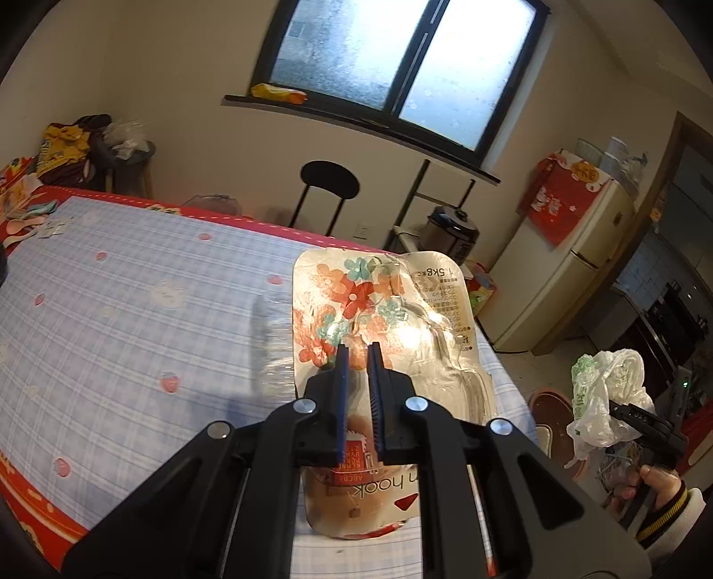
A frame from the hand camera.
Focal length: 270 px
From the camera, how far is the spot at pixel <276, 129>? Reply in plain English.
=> About 107.9 centimetres from the camera.
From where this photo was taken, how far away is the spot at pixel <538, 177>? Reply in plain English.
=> It's roughly 139.4 centimetres from the lens.
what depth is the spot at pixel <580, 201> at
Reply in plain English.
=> It's 111.1 centimetres away.
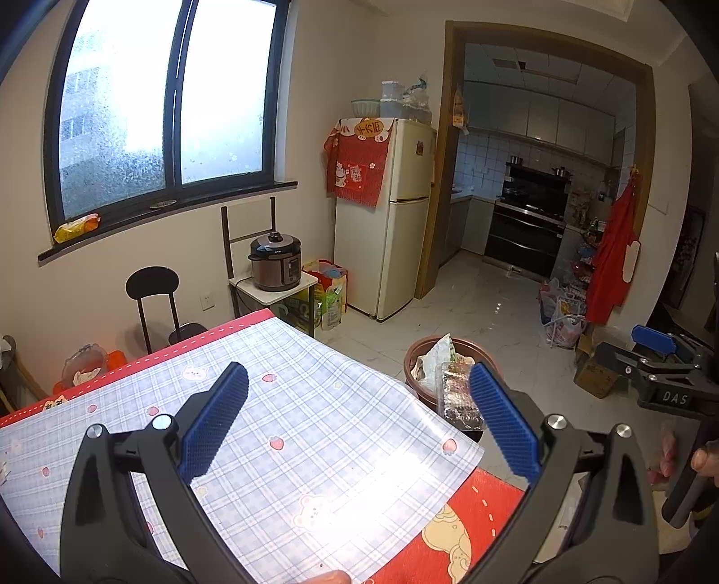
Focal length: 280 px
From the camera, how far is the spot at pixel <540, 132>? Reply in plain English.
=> About 240.8 centimetres from the camera.
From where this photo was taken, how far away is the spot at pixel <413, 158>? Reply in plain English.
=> It's roughly 154.5 centimetres from the lens.
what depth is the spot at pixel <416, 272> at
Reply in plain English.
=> It's 215.9 centimetres away.
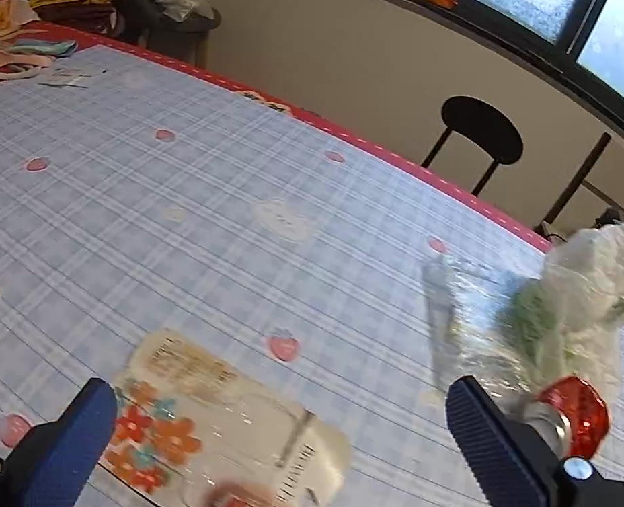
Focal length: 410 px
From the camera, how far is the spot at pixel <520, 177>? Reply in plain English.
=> About 137.2 centimetres from the camera.
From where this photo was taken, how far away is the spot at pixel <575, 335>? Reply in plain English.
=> It's roughly 35.9 centimetres from the lens.
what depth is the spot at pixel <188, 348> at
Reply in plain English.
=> It's 27.3 centimetres away.
